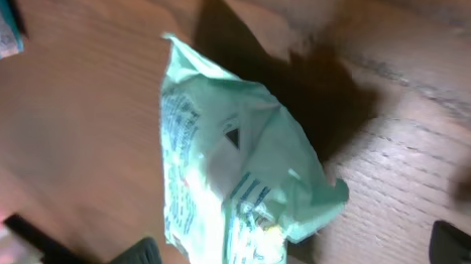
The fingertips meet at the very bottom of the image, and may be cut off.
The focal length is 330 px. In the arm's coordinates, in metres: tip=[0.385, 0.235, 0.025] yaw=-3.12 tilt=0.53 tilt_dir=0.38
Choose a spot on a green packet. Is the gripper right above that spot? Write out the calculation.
Green packet: at (238, 210)
Spot straight below the gripper: (283, 256)
Gap right in the image ≈ -0.010 m
Gap up in the image ≈ 0.020 m
Image right, in the arm's axes = (cos(yaw), sin(yaw)) = (cos(-3.12), sin(-3.12)) = (-1.000, -0.022)
Image up, in the arm's axes = (-sin(yaw), cos(yaw)) = (0.022, -1.000)
Move = gap right × image right + gap up × image up = -0.010 × (-1.000, -0.022) + 0.020 × (0.022, -1.000) = (0.010, -0.020) m
Goal = tip + move = (0.385, 0.235) + (0.010, -0.020) = (0.395, 0.215) m
Length of the move = √(0.010² + (-0.020)²) = 0.022 m
Lined up (within 0.02 m)? 0.022 ≥ 0.02, so no
